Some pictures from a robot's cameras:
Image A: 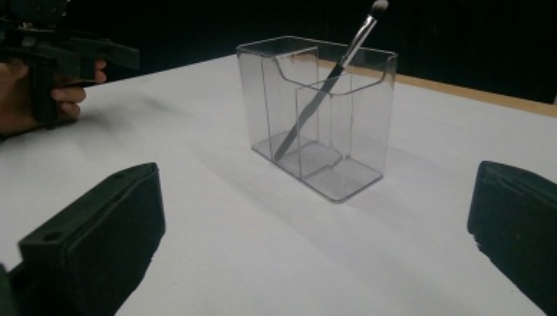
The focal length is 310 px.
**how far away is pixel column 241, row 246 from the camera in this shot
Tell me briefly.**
Estimated at 20.3 centimeters.

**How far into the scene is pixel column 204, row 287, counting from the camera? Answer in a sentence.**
I'd estimate 17.8 centimeters.

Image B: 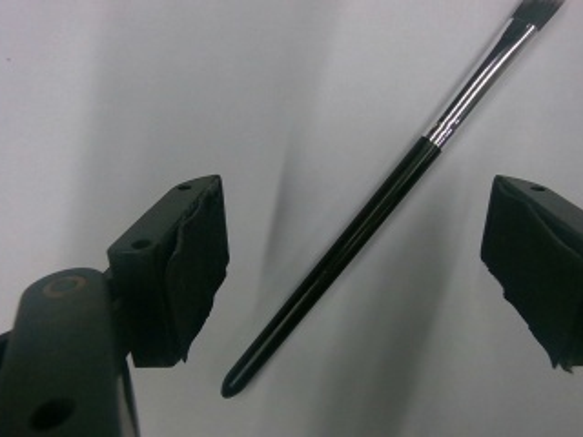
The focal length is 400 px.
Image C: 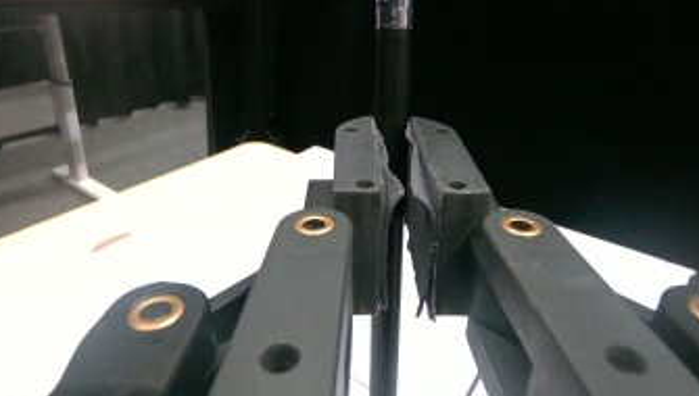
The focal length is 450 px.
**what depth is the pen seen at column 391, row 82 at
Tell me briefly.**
Approximately 10.7 centimeters.

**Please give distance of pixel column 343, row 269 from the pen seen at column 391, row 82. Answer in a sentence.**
They're about 5.6 centimeters apart.

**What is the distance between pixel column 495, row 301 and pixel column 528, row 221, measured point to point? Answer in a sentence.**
It's about 1.5 centimeters.

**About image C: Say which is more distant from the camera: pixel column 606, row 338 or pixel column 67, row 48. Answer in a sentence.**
That's pixel column 67, row 48.

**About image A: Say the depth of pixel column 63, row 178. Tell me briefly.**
Looks like 29.3 centimeters.

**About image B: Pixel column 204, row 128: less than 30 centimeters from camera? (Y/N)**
Y

